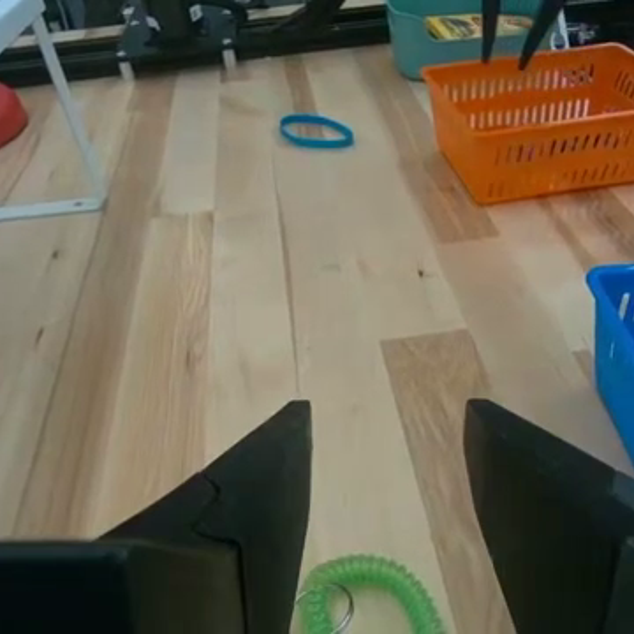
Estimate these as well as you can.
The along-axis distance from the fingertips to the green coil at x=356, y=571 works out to 2.5 in.
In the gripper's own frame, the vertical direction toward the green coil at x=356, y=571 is down.
